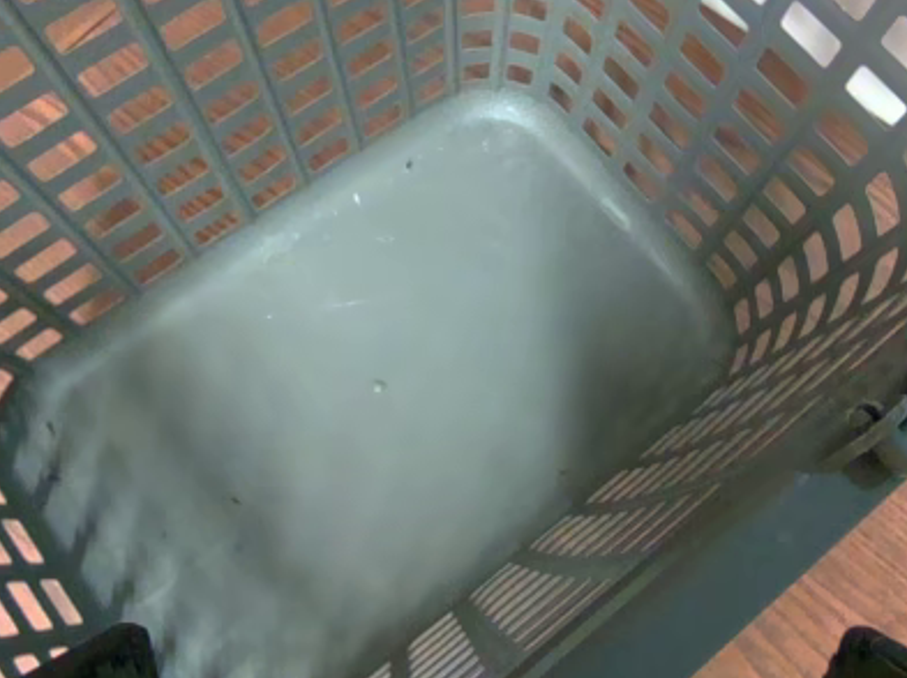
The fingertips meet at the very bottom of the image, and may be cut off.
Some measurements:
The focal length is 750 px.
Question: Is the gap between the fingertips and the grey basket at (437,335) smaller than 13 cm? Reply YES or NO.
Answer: NO

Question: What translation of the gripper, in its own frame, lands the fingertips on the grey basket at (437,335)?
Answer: left by 2.6 cm / down by 7.4 cm / forward by 31.3 cm

